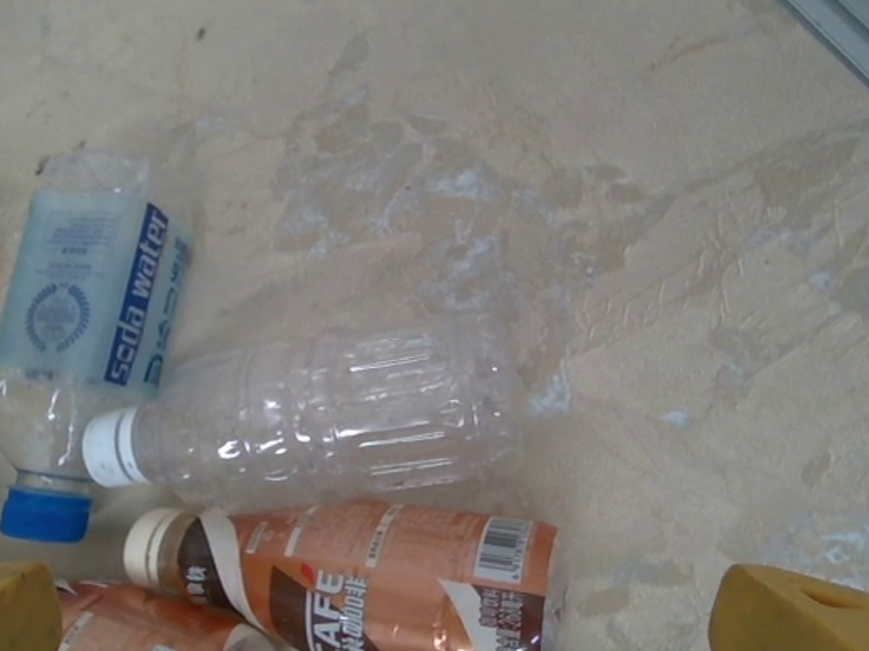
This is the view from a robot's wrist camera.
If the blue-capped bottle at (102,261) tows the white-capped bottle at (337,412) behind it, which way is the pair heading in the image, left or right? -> Left.
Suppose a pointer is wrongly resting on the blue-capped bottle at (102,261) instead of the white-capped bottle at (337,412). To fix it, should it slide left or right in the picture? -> Right.
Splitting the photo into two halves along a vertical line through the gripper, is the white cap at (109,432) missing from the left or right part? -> Right.
